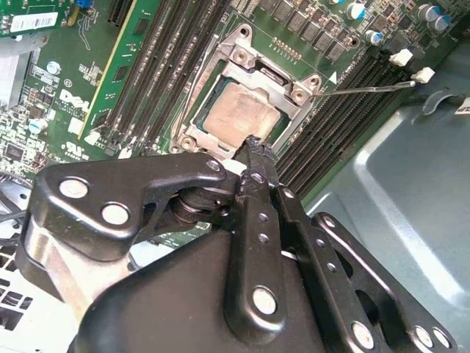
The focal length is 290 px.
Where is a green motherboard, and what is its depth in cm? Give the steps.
Position in the image: (137, 77)
Edge pixels: (20, 98), (404, 98)
Size in the image = 404 - 20 = 384 px
Actual size ~ 26.4 cm
Depth = focal length * actual size / size in the image = 290 * 26.4 / 384 = 19.9 cm
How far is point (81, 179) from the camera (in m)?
0.07
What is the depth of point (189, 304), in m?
0.06
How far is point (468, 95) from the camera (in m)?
0.16
